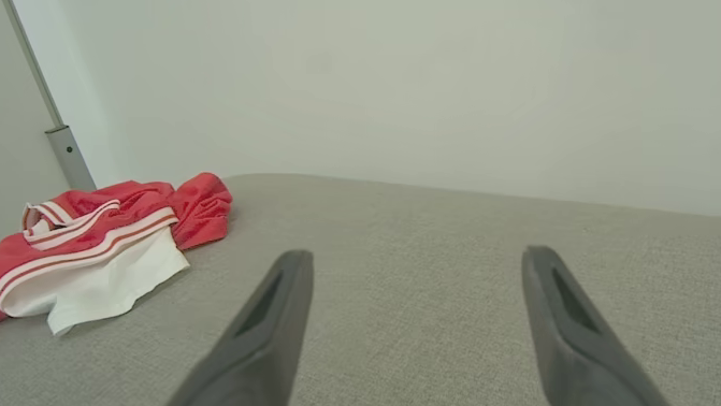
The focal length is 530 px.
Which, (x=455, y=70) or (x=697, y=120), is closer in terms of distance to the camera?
(x=697, y=120)

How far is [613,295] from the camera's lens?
0.299m

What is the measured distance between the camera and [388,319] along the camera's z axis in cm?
32.8

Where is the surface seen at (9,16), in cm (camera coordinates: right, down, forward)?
(-68.7, -36.5, 115.9)

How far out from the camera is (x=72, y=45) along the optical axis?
117.6cm

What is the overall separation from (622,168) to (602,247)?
0.847ft

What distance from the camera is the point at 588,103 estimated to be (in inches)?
22.51

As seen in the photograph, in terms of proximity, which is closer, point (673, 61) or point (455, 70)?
point (673, 61)

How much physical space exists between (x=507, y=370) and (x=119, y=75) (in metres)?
1.063

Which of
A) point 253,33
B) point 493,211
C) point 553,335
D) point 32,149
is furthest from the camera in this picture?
point 32,149

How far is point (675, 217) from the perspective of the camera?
38.7 centimetres

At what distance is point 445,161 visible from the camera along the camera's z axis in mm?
719

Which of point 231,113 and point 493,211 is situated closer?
point 493,211

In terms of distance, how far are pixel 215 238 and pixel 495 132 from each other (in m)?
0.358

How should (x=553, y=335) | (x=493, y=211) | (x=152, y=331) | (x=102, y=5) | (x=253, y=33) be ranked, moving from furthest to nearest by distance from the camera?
(x=102, y=5) → (x=253, y=33) → (x=493, y=211) → (x=152, y=331) → (x=553, y=335)

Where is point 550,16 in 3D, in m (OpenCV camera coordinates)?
(0.207, -0.204, 0.567)

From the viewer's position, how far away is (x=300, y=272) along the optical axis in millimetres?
105

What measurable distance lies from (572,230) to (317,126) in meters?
0.524

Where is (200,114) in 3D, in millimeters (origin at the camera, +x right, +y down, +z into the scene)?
(-281, -157, 1011)

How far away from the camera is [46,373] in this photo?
0.385m

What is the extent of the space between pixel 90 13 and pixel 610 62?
967 mm

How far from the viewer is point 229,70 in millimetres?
918

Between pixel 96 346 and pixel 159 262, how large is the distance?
0.091m
